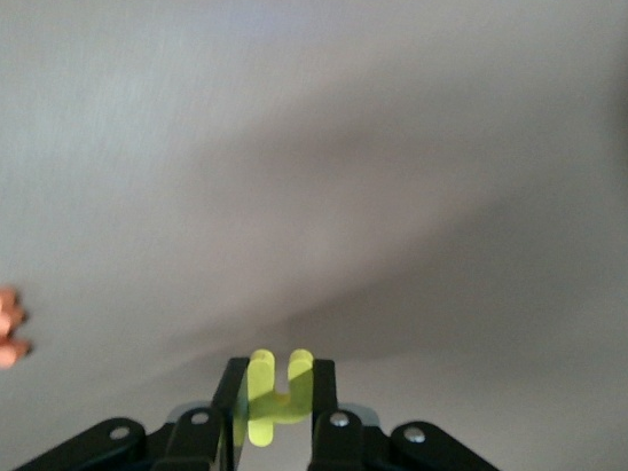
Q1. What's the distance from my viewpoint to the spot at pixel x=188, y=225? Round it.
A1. Roughly 18 centimeters.

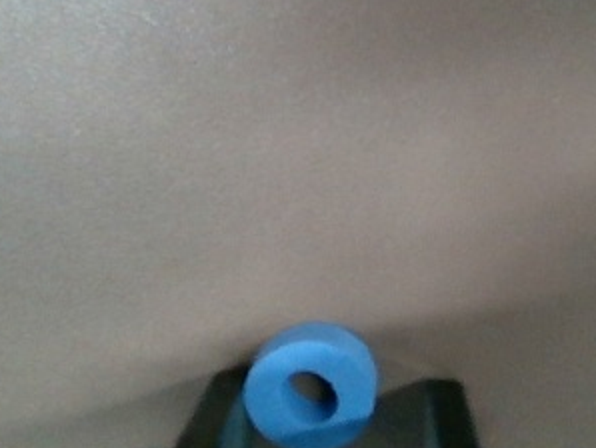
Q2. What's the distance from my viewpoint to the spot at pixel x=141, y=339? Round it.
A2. Roughly 16 centimeters.

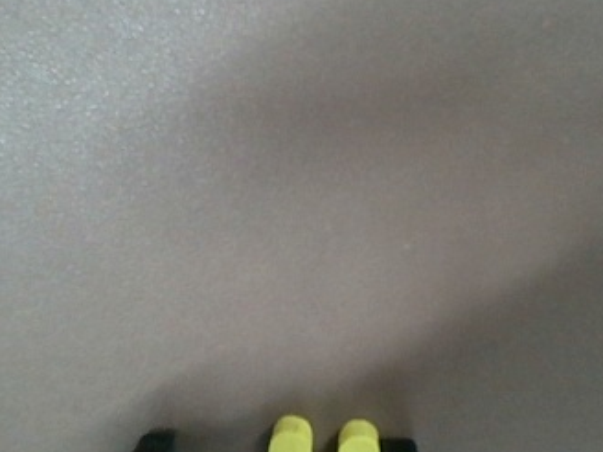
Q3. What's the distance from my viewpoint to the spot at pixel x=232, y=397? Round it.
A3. Roughly 15 centimeters.

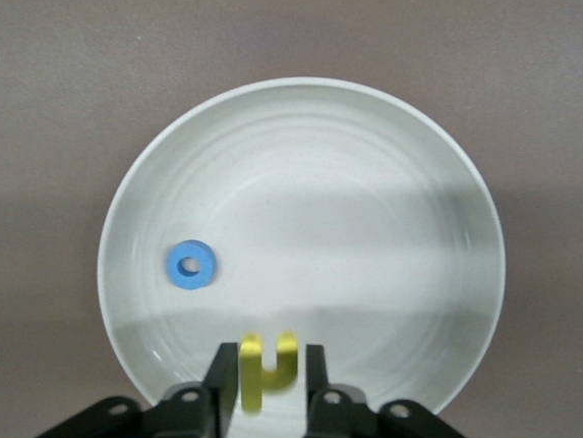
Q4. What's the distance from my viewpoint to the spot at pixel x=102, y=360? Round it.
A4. Roughly 23 centimeters.

